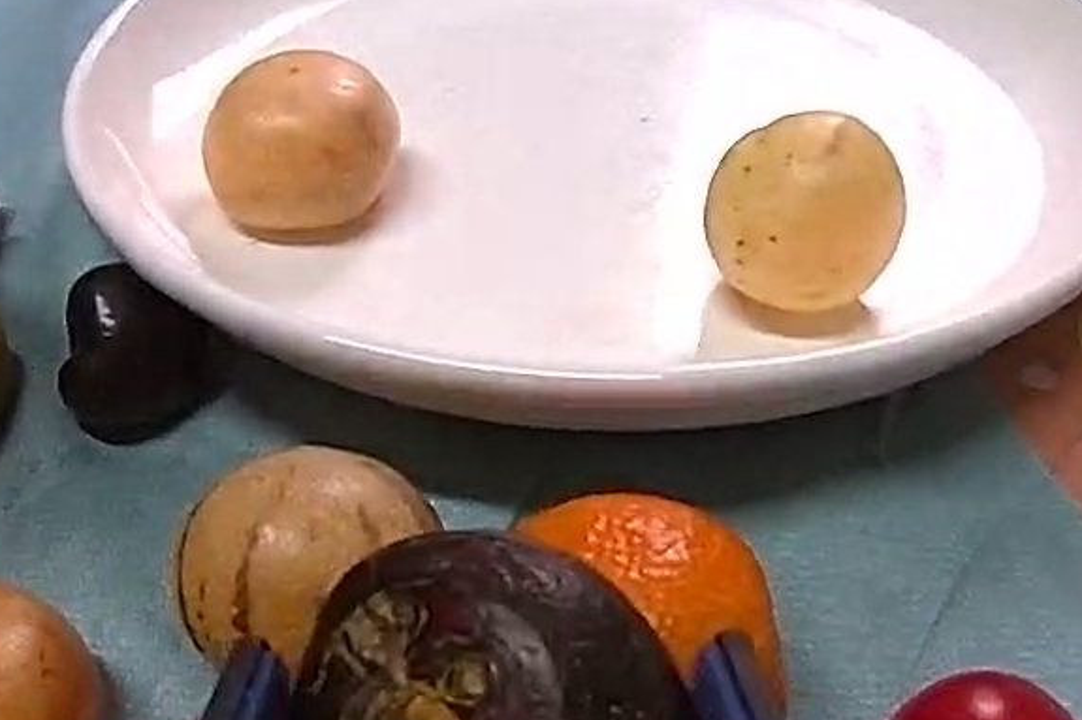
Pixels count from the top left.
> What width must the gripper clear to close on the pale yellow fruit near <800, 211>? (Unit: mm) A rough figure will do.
Roughly 38 mm
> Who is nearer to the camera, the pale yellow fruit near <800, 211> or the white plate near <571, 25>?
The pale yellow fruit
